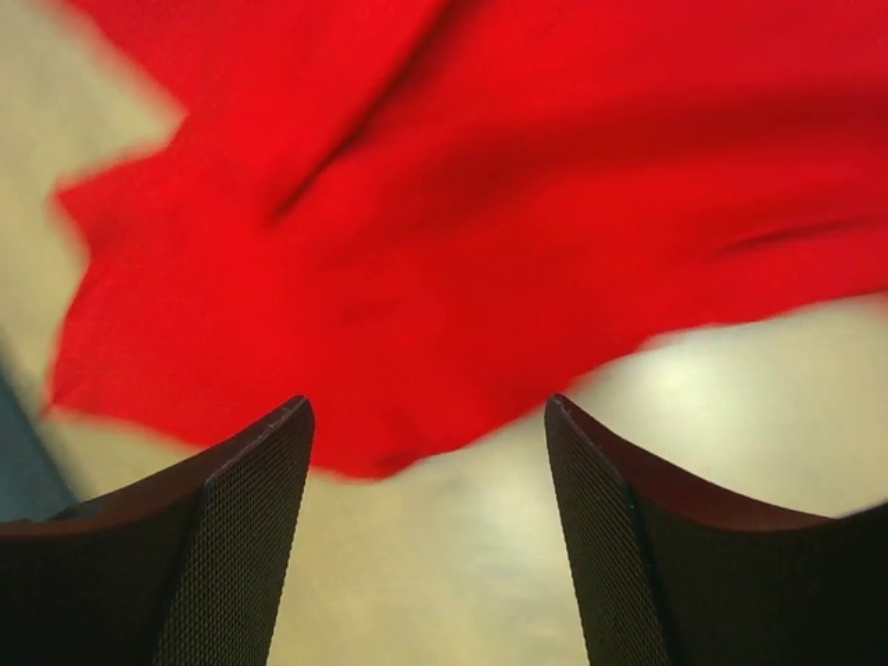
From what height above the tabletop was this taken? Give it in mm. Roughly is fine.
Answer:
242 millimetres
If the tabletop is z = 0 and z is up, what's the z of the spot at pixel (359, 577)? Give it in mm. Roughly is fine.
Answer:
0 millimetres
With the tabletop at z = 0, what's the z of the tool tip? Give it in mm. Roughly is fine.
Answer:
101 millimetres
